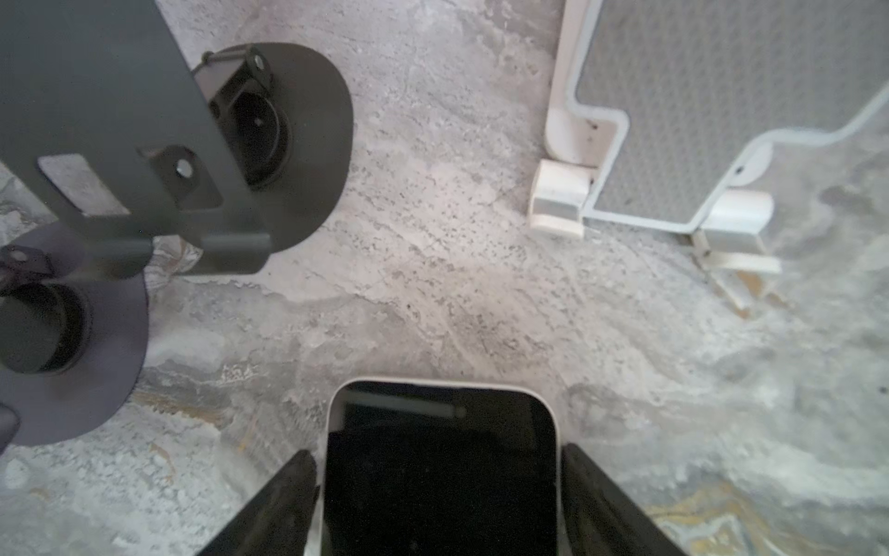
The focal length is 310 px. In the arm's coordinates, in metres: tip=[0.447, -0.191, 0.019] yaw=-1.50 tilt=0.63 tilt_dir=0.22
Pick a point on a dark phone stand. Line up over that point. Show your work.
Dark phone stand: pixel (110, 120)
Spot straight below the gripper: (432, 468)
Offset right in the picture ≈ -0.064 m
Offset up in the picture ≈ 0.081 m
Picture right, in the arm's axes = (cos(yaw), sin(yaw)) = (cos(-1.50), sin(-1.50)) = (0.071, -0.997)
Picture up, in the arm's axes = (-sin(yaw), cos(yaw)) = (0.997, 0.071)
Move = offset right × picture right + offset up × picture up = -0.064 × (0.071, -0.997) + 0.081 × (0.997, 0.071) = (0.076, 0.070) m
Goal = tip + move = (0.447, -0.191) + (0.076, 0.070) = (0.523, -0.121) m
Length of the move = √(0.076² + 0.070²) = 0.103 m
Lined up to begin with (within 0.02 m)? 0.103 ≥ 0.02, so no
